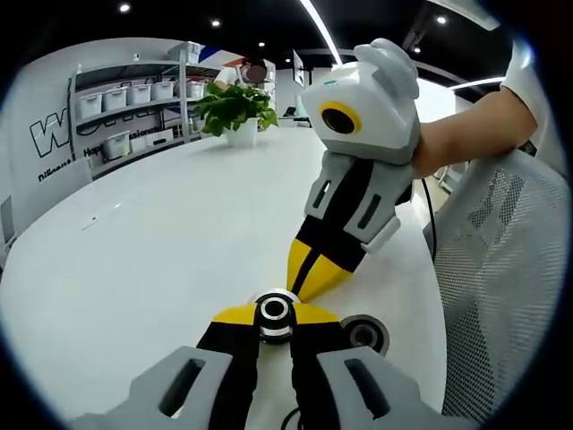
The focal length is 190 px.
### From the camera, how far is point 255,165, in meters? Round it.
About 0.51 m.

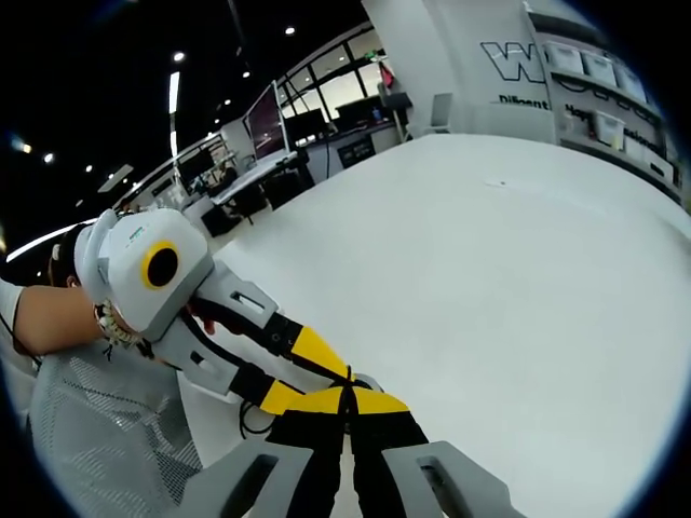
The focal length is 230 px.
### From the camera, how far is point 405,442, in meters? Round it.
About 0.06 m.

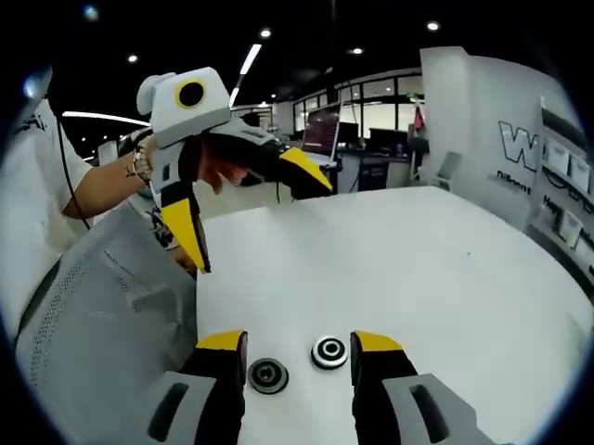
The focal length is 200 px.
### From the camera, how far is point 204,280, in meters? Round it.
About 0.32 m.

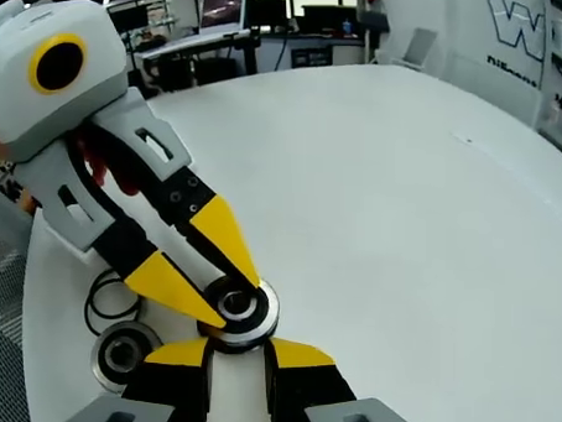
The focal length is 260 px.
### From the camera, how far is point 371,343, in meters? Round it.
About 0.13 m.

